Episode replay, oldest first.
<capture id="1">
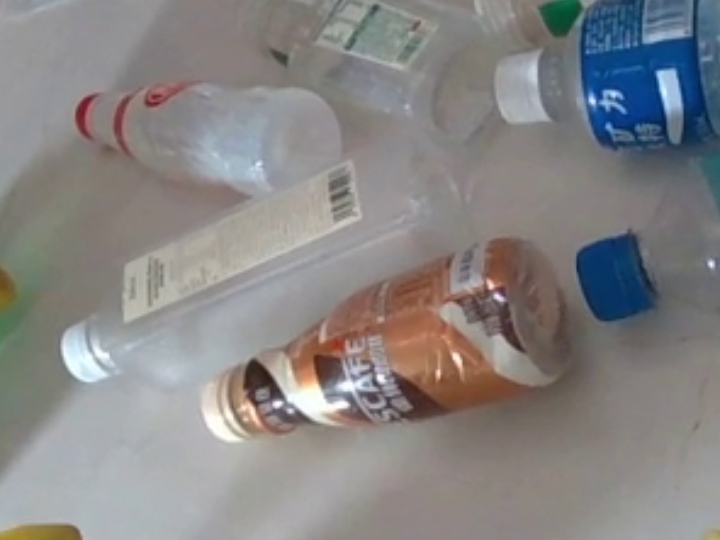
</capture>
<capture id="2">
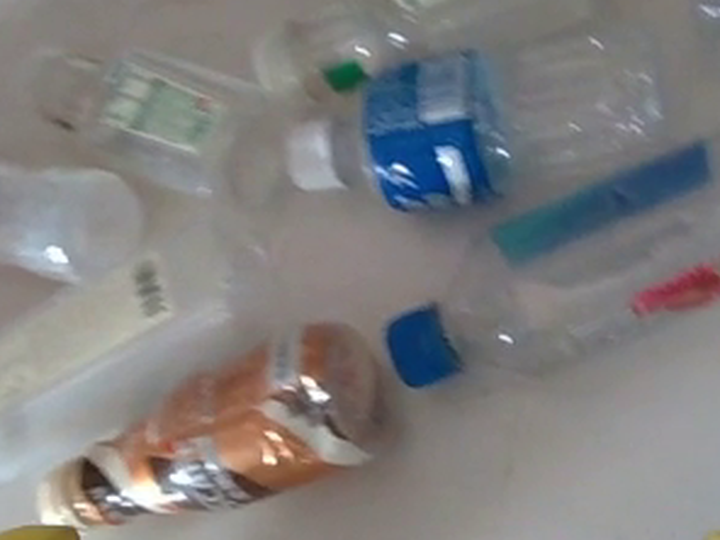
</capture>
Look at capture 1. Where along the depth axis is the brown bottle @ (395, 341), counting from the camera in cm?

35.7 centimetres

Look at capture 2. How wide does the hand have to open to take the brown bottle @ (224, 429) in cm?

5.3 centimetres

